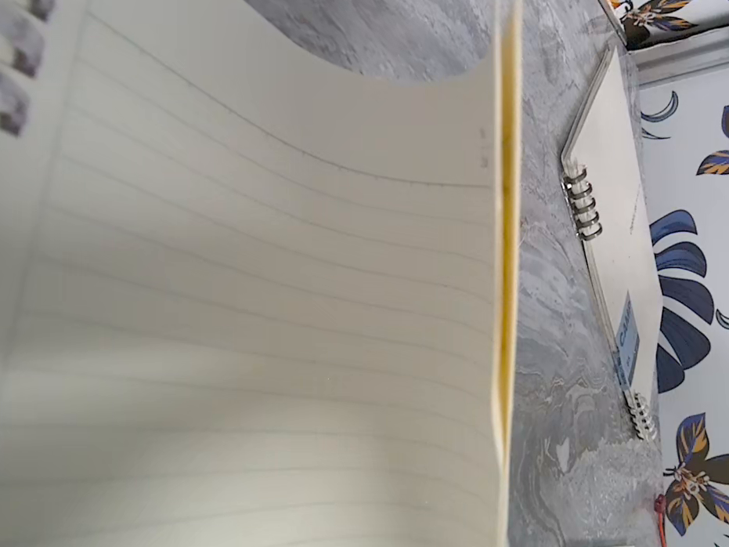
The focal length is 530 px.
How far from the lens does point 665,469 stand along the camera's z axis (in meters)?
0.548

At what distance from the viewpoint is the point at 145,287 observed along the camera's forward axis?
0.116 metres

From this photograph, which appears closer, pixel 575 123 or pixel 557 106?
pixel 557 106

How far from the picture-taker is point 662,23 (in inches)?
21.33

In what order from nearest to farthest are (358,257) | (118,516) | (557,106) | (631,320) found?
1. (118,516)
2. (358,257)
3. (557,106)
4. (631,320)

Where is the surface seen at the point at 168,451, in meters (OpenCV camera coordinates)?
(-0.037, 0.034, 0.116)

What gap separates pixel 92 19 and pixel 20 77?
0.018 metres

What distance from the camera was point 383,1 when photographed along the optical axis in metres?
0.188

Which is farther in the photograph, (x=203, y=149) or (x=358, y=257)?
(x=358, y=257)

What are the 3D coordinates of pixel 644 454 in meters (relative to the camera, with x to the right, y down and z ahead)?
(0.258, 0.157, 0.429)

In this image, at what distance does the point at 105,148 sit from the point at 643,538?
47.6cm

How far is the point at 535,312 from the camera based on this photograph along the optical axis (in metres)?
0.267

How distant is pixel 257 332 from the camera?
5.27 inches

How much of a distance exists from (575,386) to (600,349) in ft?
0.197

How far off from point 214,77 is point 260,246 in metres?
0.036

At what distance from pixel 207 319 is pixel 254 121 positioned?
4.6 centimetres

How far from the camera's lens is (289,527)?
0.135 m

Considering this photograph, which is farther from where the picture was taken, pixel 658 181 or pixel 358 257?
pixel 658 181

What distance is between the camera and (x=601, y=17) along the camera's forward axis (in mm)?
421

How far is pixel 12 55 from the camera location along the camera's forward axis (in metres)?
0.106

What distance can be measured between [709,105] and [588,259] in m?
0.357

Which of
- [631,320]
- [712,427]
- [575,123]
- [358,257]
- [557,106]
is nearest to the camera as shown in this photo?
[358,257]

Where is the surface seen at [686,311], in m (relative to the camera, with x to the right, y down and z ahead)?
(0.375, 0.039, 0.541)
